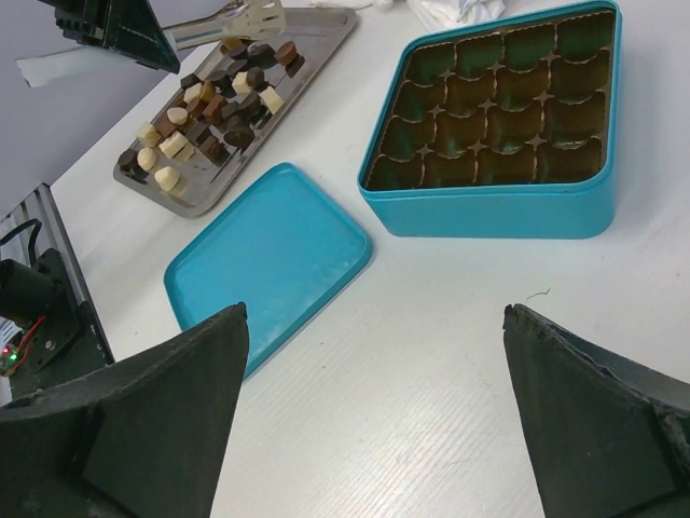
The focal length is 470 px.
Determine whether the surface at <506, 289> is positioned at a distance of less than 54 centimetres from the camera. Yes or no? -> Yes
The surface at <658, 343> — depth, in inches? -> Around 10.3 inches
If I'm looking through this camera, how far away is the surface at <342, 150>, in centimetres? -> Around 49.0 centimetres
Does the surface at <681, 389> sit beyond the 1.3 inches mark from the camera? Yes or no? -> Yes
